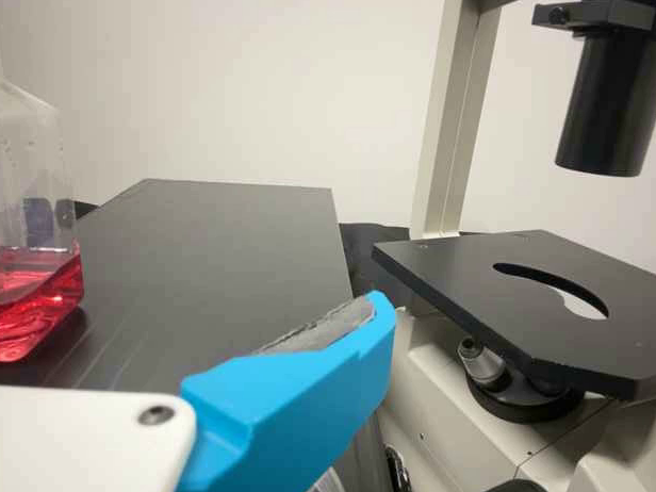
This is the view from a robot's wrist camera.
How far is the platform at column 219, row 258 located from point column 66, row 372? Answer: approx. 15.7 cm
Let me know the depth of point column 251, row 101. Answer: approx. 96.7 cm
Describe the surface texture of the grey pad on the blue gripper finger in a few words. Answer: Rough and uneven
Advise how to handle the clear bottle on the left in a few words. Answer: Grip gently and keep it upright
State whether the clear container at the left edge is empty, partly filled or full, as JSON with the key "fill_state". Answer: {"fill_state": "partly filled"}
